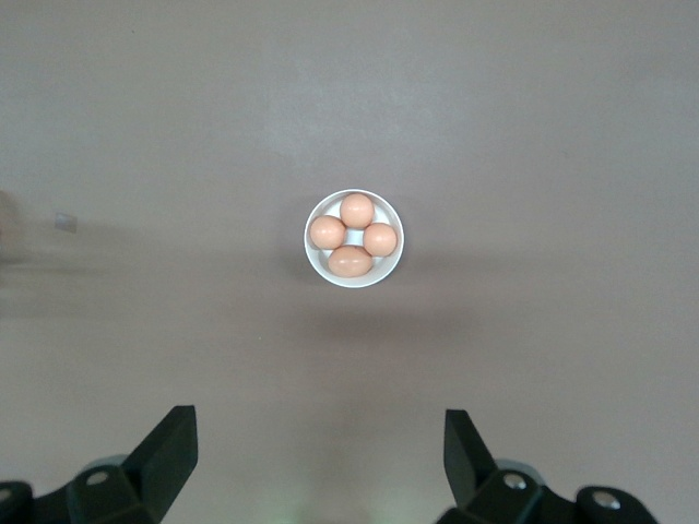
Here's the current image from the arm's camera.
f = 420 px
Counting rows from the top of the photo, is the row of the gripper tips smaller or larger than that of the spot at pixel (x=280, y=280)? The row number is larger for the gripper tips.
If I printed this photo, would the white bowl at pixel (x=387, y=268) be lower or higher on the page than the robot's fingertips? The white bowl at pixel (x=387, y=268) is higher in the photo.
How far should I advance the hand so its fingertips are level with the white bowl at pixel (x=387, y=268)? The white bowl at pixel (x=387, y=268) is 14.2 inches ahead.
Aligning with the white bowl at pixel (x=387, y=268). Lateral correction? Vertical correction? Translate 2.2 inches right and 0.5 inches up.
